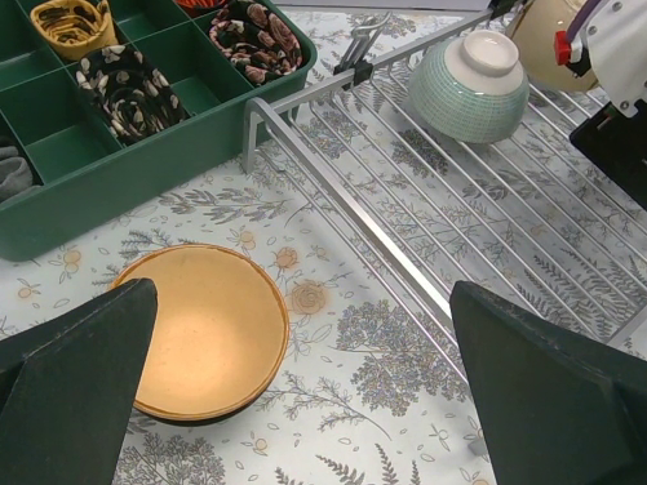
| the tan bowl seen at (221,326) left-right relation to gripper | Left. |
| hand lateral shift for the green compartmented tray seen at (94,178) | Left by 146 mm. |
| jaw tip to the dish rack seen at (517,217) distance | 379 mm. |
